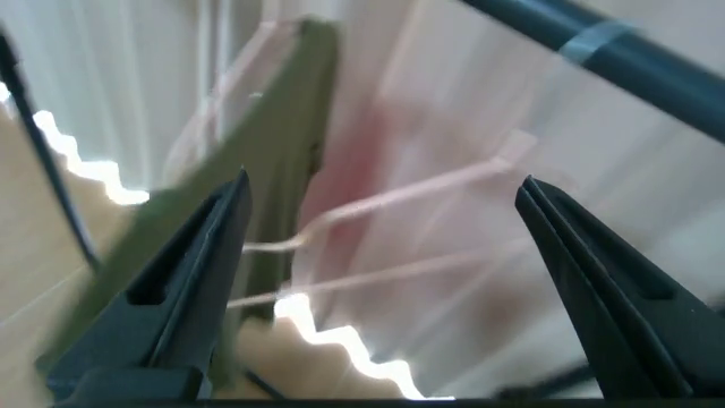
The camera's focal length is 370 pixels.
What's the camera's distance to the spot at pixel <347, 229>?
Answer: 75.9 cm
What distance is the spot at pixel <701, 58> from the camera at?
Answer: 35.9 cm
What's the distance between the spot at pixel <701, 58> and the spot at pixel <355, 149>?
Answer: 43.4 cm
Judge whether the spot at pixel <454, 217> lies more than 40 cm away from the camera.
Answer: yes
